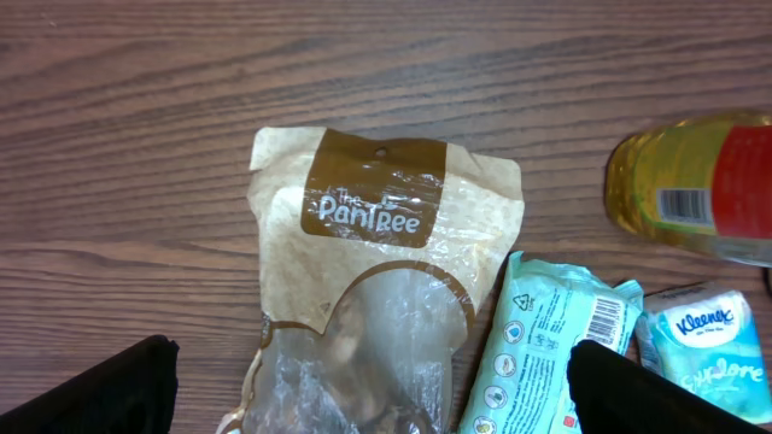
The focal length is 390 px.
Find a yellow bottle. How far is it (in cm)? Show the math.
Pixel: (690, 168)
Endpoints: (688, 119), (688, 248)
Apparent size = 248 − 119 = 129 px
Physical size ≈ 6.0 cm
Distance from the camera = focal length × physical size ÷ apparent size = 390 × 6.0 ÷ 129 = 18.1 cm
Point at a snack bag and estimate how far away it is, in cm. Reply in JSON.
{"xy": [390, 215], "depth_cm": 20.5}
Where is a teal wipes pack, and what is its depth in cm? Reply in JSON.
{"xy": [561, 308], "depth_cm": 21.6}
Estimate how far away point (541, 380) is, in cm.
21.4
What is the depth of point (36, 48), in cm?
22.9
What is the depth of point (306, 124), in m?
0.230
